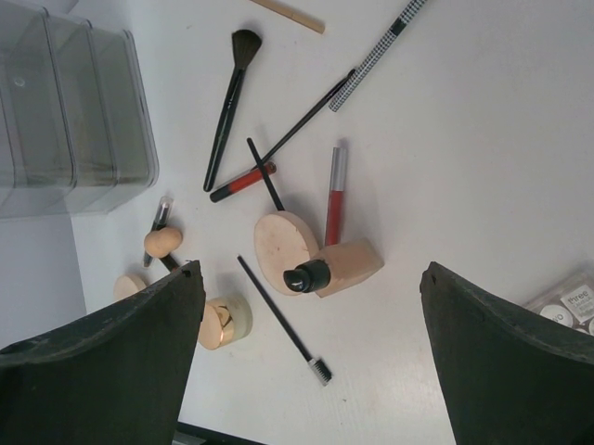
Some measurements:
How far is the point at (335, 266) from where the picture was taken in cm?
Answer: 31.2 centimeters
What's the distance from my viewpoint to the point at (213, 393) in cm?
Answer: 54.5 centimeters
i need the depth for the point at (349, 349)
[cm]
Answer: 38.9 centimeters
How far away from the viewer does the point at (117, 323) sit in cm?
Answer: 9.0 centimeters
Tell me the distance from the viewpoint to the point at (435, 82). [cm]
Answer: 30.9 centimeters
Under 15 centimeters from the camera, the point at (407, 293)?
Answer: No
